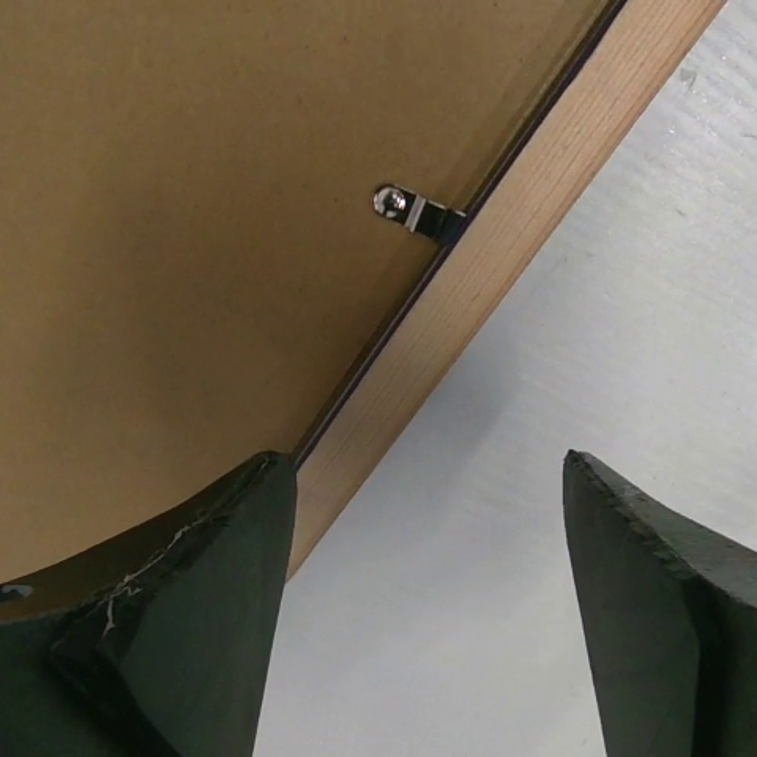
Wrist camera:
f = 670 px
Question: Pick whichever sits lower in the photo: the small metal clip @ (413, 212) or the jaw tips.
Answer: The jaw tips.

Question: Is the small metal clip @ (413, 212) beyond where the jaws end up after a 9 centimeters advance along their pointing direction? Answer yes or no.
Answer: No.

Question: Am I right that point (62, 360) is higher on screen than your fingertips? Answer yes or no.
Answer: Yes.

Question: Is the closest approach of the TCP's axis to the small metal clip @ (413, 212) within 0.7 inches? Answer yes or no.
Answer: No.

